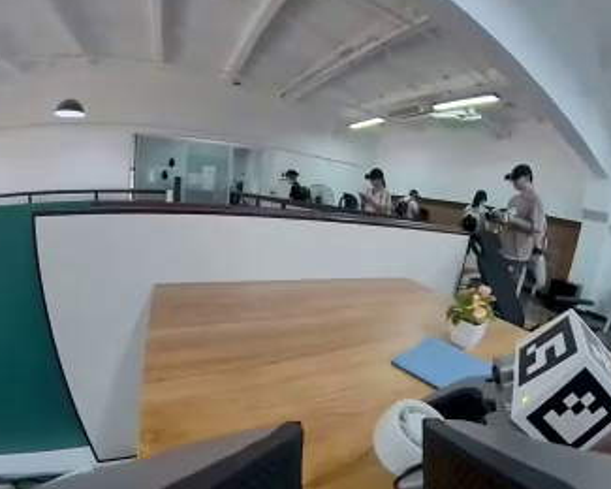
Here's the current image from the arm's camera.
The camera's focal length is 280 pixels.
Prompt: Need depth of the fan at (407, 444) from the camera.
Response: 18.9 centimetres from the camera.

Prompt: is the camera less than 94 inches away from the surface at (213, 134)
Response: no

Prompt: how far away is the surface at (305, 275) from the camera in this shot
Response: About 102.8 centimetres from the camera.

